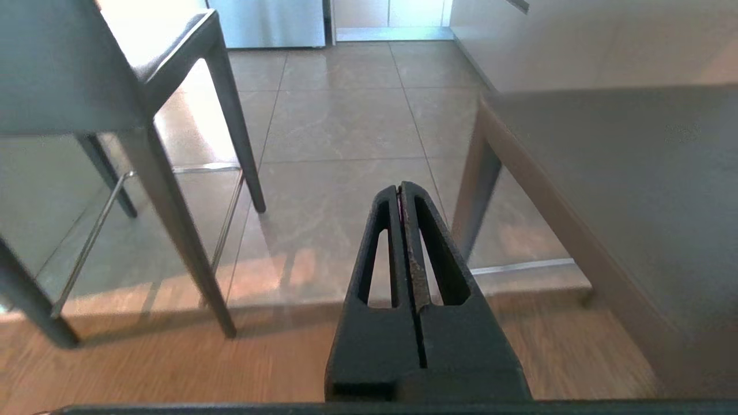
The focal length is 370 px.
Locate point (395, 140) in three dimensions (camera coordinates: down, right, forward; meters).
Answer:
(-0.270, 0.084, 1.453)

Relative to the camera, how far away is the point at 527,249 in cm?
104.7

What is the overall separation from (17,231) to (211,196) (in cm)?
47.2

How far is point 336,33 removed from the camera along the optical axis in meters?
2.201

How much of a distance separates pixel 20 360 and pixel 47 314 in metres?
0.174

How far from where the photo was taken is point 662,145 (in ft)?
1.314

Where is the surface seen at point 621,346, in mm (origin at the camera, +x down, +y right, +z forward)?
(312, 564, 838)

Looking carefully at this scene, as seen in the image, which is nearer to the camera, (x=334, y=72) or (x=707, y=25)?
(x=707, y=25)

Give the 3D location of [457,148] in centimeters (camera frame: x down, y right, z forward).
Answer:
(-23.1, 31.9, 141.7)

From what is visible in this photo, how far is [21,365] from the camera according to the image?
78.1cm

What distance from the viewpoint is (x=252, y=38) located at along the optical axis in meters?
2.103

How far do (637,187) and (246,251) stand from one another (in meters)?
0.920

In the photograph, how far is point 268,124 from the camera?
1532 mm

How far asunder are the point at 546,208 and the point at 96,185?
4.424ft

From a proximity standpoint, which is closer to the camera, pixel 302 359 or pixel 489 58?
pixel 302 359

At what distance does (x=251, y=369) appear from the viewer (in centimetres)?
79.0

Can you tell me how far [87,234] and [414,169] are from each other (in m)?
1.033

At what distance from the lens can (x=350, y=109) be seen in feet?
5.349

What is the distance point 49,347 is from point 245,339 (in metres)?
0.430

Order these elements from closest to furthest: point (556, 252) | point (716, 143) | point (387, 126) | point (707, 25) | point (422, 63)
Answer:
point (716, 143), point (707, 25), point (556, 252), point (387, 126), point (422, 63)

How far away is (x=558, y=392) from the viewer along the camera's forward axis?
2.521 feet

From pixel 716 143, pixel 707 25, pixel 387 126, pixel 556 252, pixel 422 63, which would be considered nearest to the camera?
pixel 716 143
